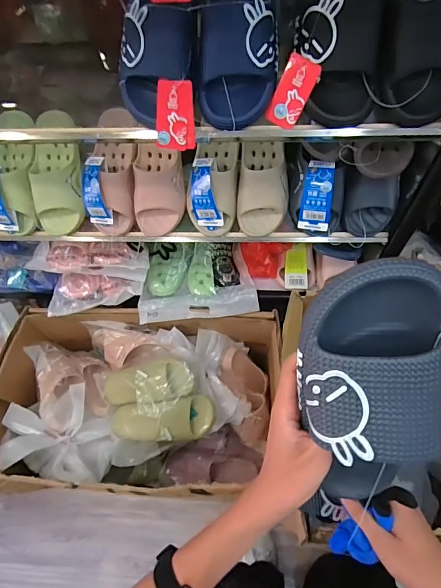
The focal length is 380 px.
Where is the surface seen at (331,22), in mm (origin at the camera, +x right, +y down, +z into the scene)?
(142, -346, 489)

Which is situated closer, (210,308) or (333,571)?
(210,308)

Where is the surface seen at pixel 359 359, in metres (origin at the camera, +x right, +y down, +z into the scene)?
(0.104, 0.049, 0.286)

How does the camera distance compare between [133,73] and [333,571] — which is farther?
[333,571]

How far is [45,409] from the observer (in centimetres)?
99.2

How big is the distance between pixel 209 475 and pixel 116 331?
46.4 cm

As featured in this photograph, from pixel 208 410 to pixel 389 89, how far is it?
2.550 ft

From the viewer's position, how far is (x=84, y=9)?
801mm

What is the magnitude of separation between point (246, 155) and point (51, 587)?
5.272 feet

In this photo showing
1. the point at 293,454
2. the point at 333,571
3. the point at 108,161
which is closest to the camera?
the point at 293,454

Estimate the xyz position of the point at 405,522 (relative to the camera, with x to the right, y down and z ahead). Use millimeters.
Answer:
(193, 238, 399)

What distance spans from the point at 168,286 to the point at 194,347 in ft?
0.671

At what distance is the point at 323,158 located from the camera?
70.2 cm

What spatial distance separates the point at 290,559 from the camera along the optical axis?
1.285 meters

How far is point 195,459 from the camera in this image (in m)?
1.079

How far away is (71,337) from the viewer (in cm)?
115.9

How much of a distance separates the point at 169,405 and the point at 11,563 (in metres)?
1.030

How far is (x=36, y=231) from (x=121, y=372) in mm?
442

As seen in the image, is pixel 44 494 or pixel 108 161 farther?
pixel 44 494

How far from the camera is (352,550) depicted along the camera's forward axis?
45.1cm

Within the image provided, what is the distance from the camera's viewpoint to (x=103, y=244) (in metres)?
0.915

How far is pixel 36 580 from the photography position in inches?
54.11

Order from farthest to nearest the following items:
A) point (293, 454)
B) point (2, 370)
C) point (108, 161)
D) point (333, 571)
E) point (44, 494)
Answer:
point (44, 494) > point (333, 571) > point (2, 370) > point (108, 161) > point (293, 454)
